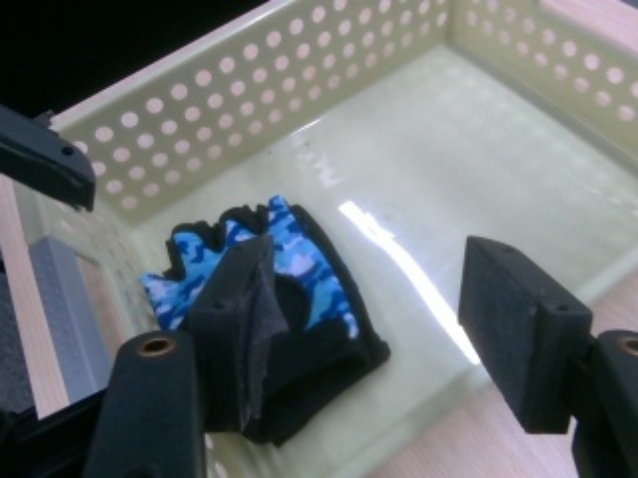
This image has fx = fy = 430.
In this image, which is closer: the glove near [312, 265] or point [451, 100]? The glove near [312, 265].
